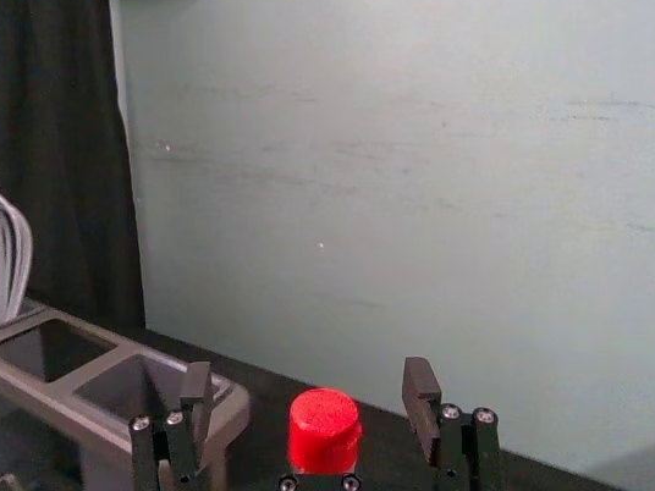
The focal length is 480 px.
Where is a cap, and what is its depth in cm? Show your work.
Location: (324, 430)
Edges: (289, 431), (361, 431)
Apparent size = 361 - 289 = 72 px
Real size ≈ 3.1 cm
Distance from the camera = focal length · real size / apparent size = 480 · 3.1 / 72 = 20.7 cm
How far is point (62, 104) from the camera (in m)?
0.88
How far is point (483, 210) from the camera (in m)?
0.66
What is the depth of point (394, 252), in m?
0.74
